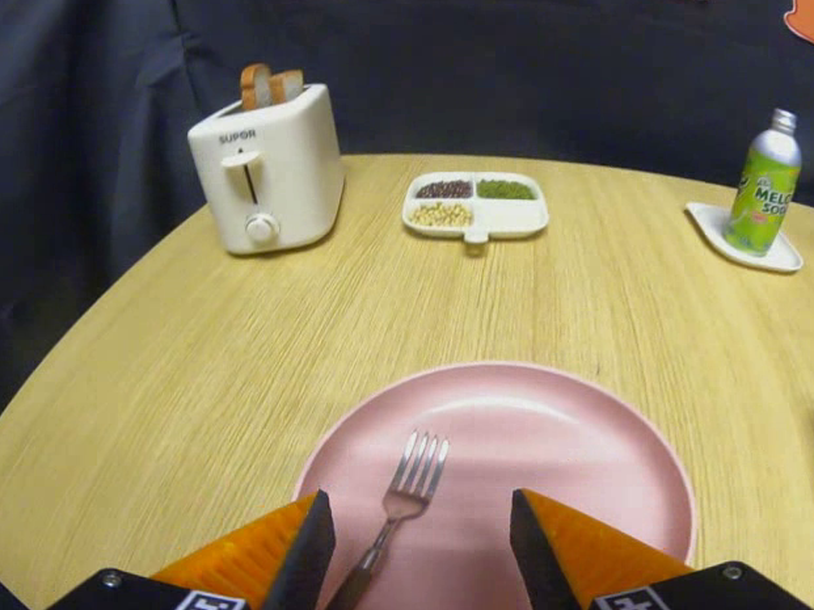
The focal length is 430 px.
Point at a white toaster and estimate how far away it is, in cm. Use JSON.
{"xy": [268, 171], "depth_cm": 37.1}
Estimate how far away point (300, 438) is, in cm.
26.2
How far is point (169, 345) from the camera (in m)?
0.337
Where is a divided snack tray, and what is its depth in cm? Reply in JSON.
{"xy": [477, 205], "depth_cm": 47.0}
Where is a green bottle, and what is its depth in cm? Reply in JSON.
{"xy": [764, 188], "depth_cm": 32.9}
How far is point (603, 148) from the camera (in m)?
0.647
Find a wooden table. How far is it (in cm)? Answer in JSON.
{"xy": [201, 361], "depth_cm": 32.0}
